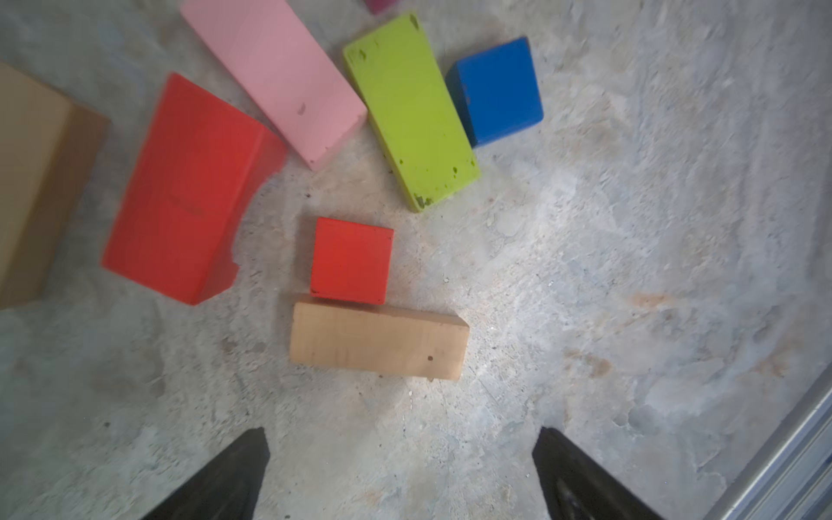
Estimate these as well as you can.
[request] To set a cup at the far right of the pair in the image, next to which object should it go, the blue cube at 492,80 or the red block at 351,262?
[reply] The blue cube.
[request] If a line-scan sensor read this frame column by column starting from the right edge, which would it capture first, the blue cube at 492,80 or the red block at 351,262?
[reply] The blue cube.
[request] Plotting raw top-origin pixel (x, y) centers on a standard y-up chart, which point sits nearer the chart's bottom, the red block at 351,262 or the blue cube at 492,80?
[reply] The blue cube.
